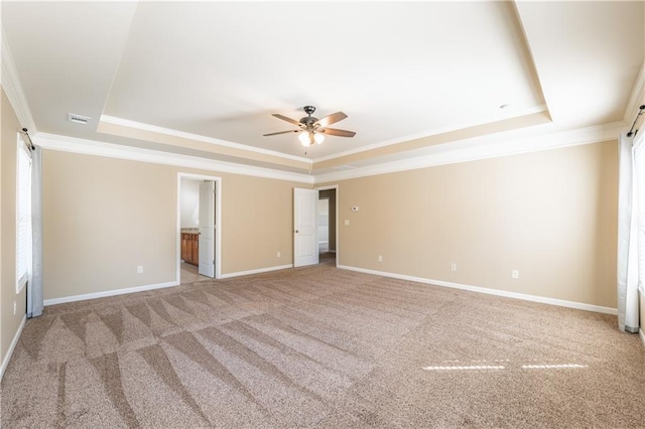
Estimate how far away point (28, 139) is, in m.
3.332
